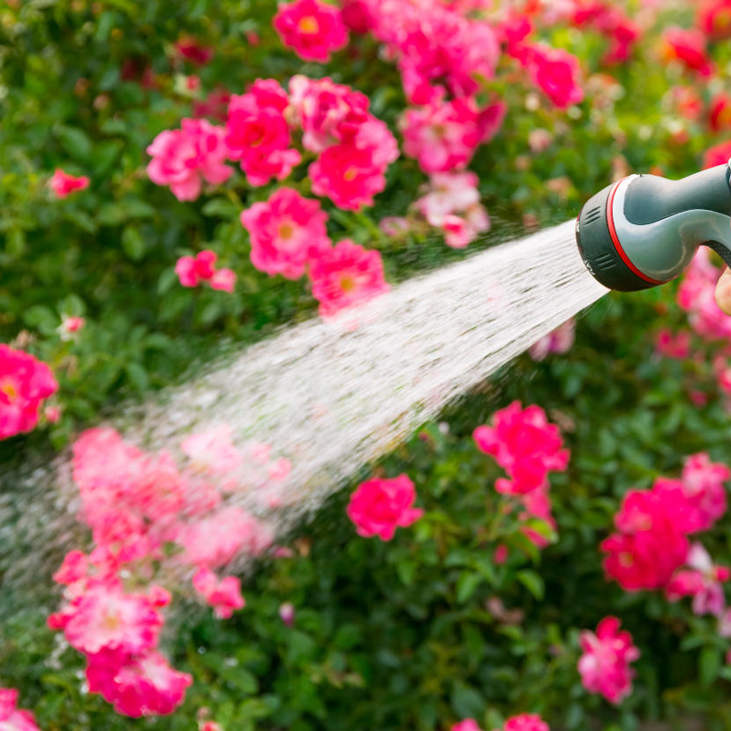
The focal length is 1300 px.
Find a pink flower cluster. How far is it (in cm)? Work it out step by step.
Position in the image: (143, 539)
Endpoints: (103, 697), (198, 432)
Apparent span = √((198 - 103)² + (697 - 432)²) = 282 px
Actual span ≈ 17.6 cm
Distance = focal length × actual span / apparent span = 1300 × 17.6 / 282 = 81.1 cm
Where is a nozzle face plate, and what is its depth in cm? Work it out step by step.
Position in the image: (605, 244)
Endpoints: (591, 199), (620, 290)
Apparent span = √((620 - 591)² + (290 - 199)²) = 96 px
Actual span ≈ 5.2 cm
Distance = focal length × actual span / apparent span = 1300 × 5.2 / 96 = 70.4 cm
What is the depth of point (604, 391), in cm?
108.7
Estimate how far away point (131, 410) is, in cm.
89.8
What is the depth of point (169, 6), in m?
0.966
